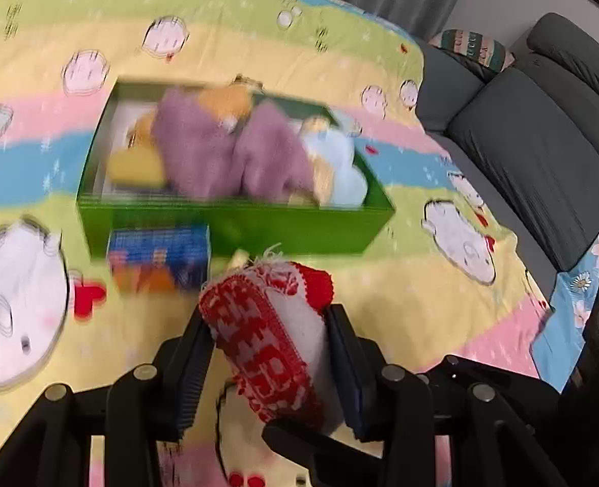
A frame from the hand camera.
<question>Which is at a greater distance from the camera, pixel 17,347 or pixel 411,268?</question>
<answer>The more distant is pixel 411,268.</answer>
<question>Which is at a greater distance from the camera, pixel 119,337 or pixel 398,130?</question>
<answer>The more distant is pixel 398,130.</answer>
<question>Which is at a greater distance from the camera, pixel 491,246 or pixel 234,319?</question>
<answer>The more distant is pixel 491,246.</answer>
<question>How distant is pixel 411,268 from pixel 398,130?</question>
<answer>I'd say 403 mm.</answer>
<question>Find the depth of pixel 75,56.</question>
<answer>Maybe 320 mm.</answer>
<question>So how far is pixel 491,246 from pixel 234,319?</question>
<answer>roughly 515 mm</answer>
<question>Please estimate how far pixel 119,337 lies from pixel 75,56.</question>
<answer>Just about 429 mm.</answer>
